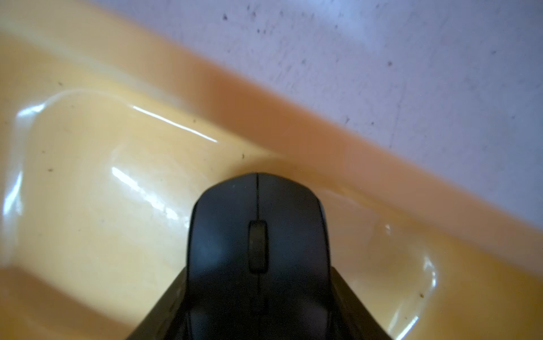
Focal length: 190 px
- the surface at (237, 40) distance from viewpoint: 7.7 centimeters.
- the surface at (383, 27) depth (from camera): 7.9 centimeters.
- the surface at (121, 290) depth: 10.1 centimeters.
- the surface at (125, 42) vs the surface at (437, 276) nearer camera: The surface at (125, 42).
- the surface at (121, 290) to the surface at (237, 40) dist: 12.9 centimeters.
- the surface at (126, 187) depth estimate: 9.0 centimeters.
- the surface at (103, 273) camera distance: 9.9 centimeters.
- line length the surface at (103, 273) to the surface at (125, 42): 10.4 centimeters.
